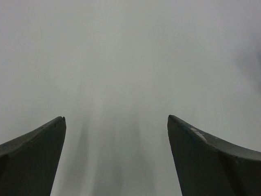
Tell me the distance between the surface at (18, 160) and the surface at (81, 54).
0.204 metres
Let me know the depth of the surface at (1, 76).
0.222 metres
For the log: distance between the surface at (116, 163) and the surface at (174, 148)?
0.080 metres
Which lies at the greater depth: the surface at (61, 109) or the surface at (18, 160)?
The surface at (61, 109)
How far away from the viewer does the surface at (81, 54) sit?
0.255 metres
Roughly how far is the surface at (61, 109) from the surface at (39, 144) in the actual scene?
0.122 metres
What is the depth value of the surface at (39, 144)?
0.094 metres
